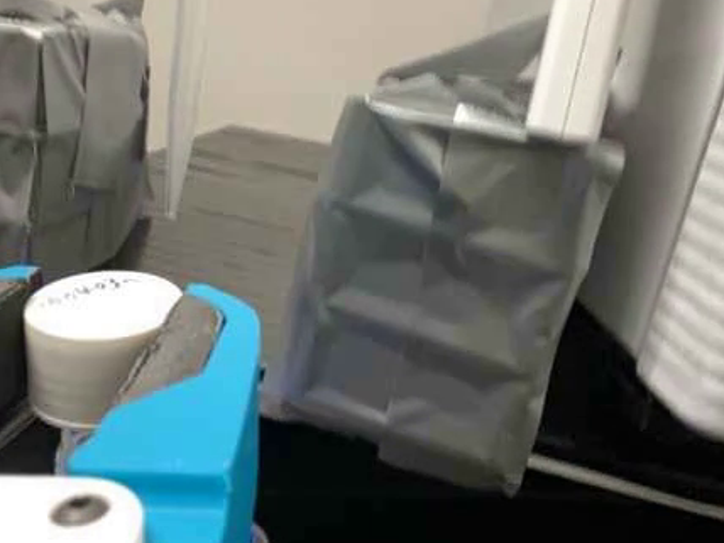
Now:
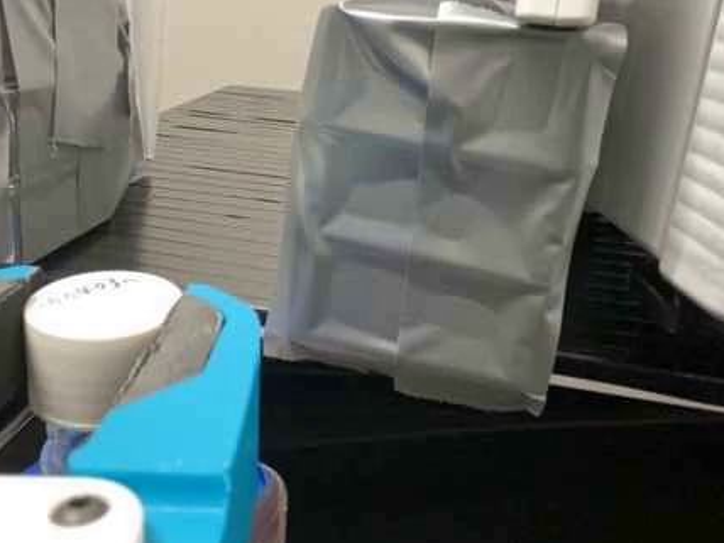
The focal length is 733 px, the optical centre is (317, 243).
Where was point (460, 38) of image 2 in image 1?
[473, 141]
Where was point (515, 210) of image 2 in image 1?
[508, 302]
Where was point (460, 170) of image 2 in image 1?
[462, 259]
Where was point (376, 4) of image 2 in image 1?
[398, 98]
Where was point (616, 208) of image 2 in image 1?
[600, 305]
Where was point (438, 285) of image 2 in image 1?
[431, 362]
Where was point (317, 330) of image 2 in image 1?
[311, 394]
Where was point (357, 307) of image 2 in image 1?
[352, 375]
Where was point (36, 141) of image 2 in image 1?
[56, 182]
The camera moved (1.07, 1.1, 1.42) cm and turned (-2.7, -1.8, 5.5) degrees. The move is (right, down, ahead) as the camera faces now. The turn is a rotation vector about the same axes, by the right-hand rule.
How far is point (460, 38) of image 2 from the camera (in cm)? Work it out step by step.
Match in image 1: (473, 141)
Lens distortion: small
Corrected for the turn = (473, 141) rotated by (2.7, 1.8, -5.5) degrees = (486, 89)
Disparity in y = 89 − 38 = 51 px
Pixels from centre = 89 − 243 = -154 px
Depth = (focal length × move down − pixels from centre × move ahead) / disparity = (733 × 1.1 − (-154) × 1.42) / 51 = (806.3 − (-218.68)) / 51 = 1024.98 / 51 = 20.1 cm
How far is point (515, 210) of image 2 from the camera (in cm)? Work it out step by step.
Match in image 1: (508, 302)
Lens distortion: small
Corrected for the turn = (508, 302) rotated by (2.7, 1.8, -5.5) degrees = (536, 248)
Disparity in y = 248 − 210 = 38 px
Pixels from centre = 248 − 243 = 5 px
Depth = (focal length × move down − pixels from centre × move ahead) / disparity = (733 × 1.1 − 5 × 1.42) / 38 = (806.3 − 7.1) / 38 = 799.2 / 38 = 21.0 cm
